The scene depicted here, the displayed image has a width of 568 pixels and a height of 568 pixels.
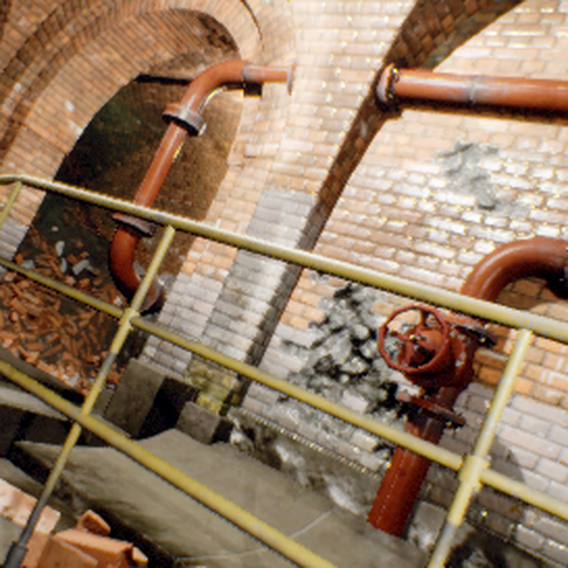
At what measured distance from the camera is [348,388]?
4264mm

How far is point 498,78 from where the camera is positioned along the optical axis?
4.34m

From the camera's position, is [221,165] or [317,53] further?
[221,165]

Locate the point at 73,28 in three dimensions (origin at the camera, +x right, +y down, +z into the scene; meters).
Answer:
(-2.38, -2.88, 7.35)

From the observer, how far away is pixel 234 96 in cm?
962

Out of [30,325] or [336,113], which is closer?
[336,113]

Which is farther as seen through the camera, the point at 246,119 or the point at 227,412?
the point at 246,119

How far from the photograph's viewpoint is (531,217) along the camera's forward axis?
4093mm

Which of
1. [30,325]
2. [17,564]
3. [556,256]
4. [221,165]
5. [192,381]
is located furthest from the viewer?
[221,165]

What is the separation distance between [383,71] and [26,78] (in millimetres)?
4668

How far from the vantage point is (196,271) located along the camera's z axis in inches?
201

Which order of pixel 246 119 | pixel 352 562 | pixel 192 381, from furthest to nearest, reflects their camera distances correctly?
pixel 246 119 → pixel 192 381 → pixel 352 562

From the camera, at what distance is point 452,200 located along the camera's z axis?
438cm

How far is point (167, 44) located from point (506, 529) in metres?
6.03

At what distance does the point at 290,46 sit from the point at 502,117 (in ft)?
6.23

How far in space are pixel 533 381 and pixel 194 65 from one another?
6.49m

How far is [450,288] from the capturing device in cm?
418

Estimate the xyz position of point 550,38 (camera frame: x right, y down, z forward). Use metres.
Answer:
(1.72, -1.60, 4.46)

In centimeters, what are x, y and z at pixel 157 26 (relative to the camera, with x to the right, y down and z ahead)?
(-139, -278, 711)

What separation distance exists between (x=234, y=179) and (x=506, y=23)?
2290mm

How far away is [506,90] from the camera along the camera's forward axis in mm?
4262

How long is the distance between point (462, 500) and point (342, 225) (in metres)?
3.30

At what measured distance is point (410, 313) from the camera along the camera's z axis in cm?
424
